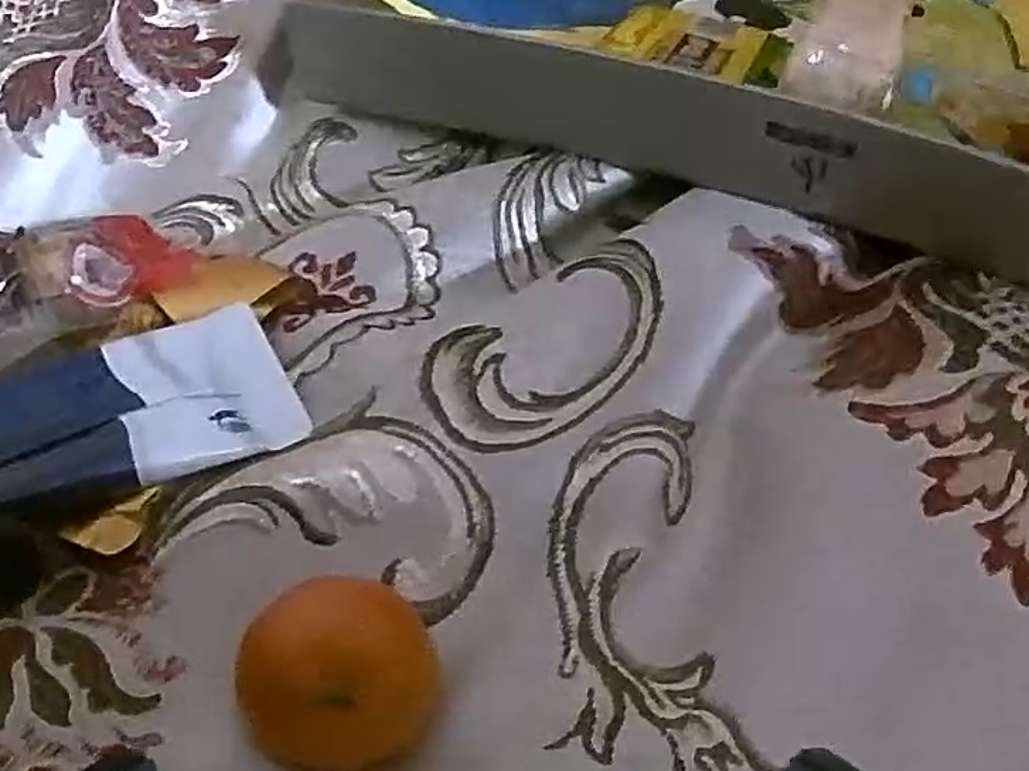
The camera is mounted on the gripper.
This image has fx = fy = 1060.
The patterned cloth @ (716, 487) and the orange round snack @ (338, 667) sit about 9.0 cm from each other.
From the image, the width of the orange round snack is estimated at 3.7 cm.
